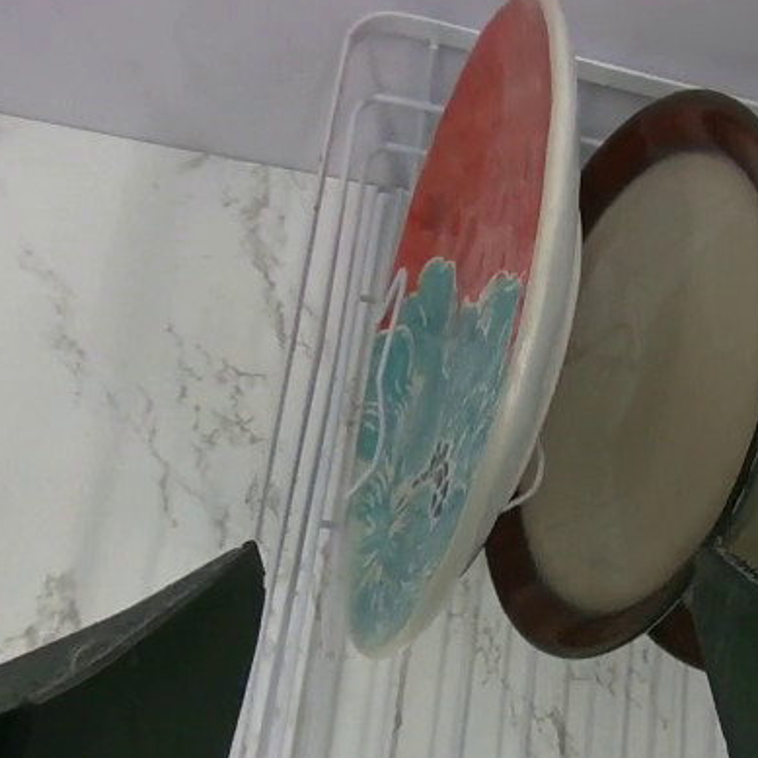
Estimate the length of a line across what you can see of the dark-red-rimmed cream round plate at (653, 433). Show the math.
Real size ≈ 18.1 cm
Edge pixels: (585, 656), (729, 97)
Apparent size = √((729 − 585)² + (656 − 97)²) = 577 px
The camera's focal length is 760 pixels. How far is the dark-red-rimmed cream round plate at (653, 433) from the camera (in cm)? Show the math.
Depth = focal length × real size ÷ apparent size = 760 × 18.1 ÷ 577 = 23.8 cm
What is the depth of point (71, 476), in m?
0.340
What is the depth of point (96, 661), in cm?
9.0
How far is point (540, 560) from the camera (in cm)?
30.9
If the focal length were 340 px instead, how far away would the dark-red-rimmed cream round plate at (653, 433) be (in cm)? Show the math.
Depth = focal length × real size ÷ apparent size = 340 × 18.1 ÷ 577 = 10.7 cm
